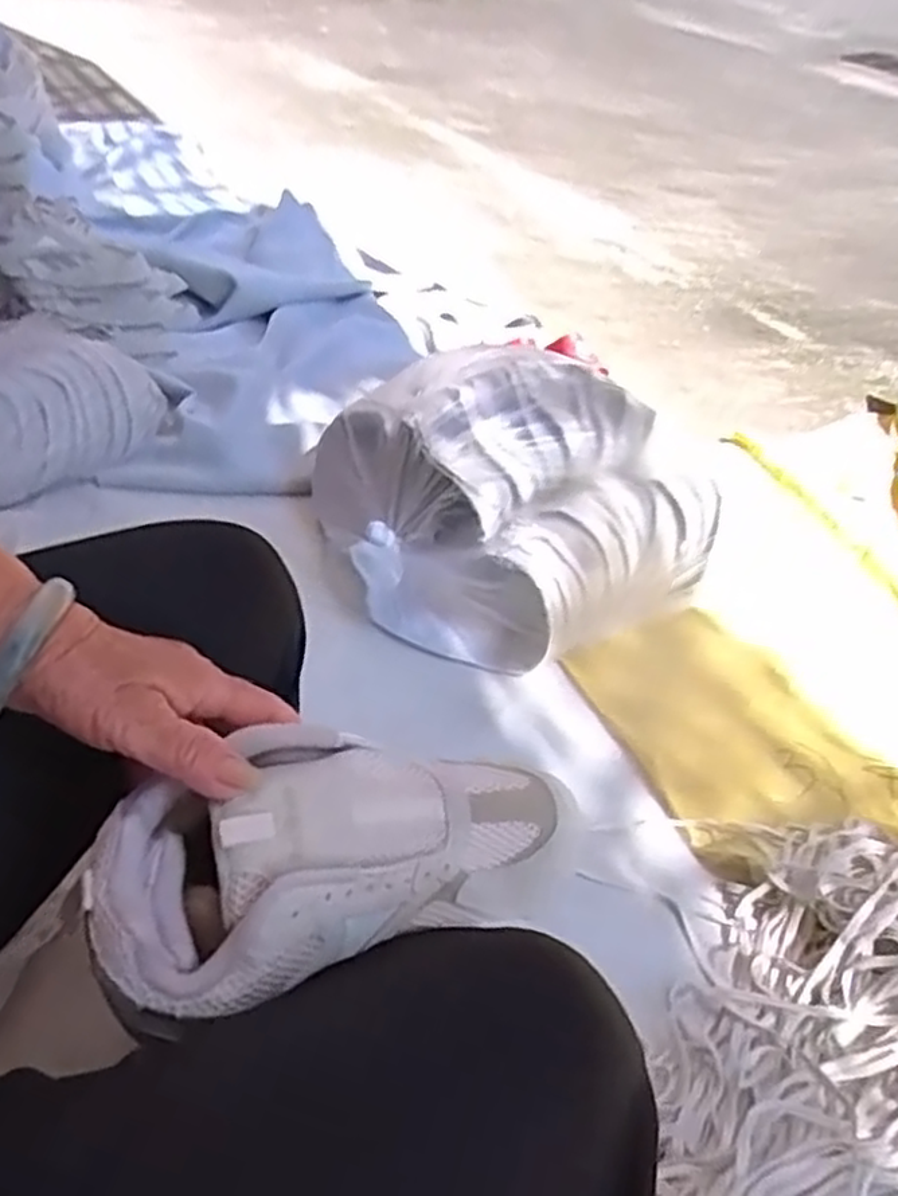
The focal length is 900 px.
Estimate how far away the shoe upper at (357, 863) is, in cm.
39.1
